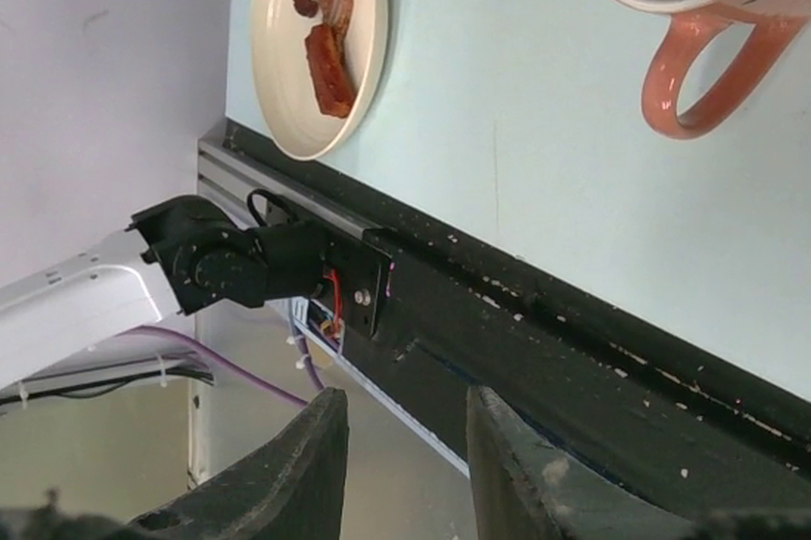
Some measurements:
Question: Fill the blank with left or right so the sentence is correct for the camera view: 'The gripper is not to the ___ of the mug at (792, 2).'
Answer: Right

Question: Moving the mug at (792, 2) away from the photo's centre by pulling: which side is the puller on, right or left?
Answer: Right

